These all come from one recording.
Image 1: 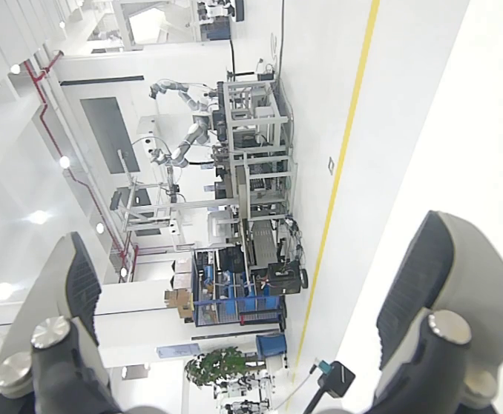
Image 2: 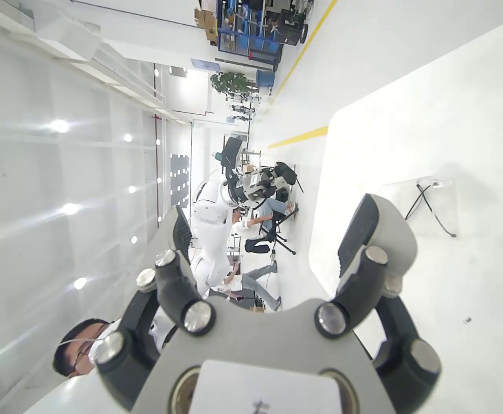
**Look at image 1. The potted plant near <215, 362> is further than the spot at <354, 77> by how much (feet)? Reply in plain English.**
I'd say 11.7 ft.

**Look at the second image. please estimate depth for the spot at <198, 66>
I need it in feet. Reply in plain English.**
It's about 16.1 ft away.

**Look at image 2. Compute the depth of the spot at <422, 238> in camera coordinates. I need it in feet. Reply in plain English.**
Around 1.0 ft.

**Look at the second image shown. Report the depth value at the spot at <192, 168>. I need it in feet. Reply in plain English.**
Looks like 22.2 ft.

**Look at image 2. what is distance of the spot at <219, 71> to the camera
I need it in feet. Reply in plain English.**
I'd estimate 16.6 ft.

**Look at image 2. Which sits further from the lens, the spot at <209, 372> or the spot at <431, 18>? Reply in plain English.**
The spot at <431, 18> lies farther out.

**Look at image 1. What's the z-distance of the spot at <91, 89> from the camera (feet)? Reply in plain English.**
Roughly 19.7 ft.

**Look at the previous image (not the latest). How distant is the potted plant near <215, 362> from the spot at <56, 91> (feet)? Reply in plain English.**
About 18.0 ft, straight-line.

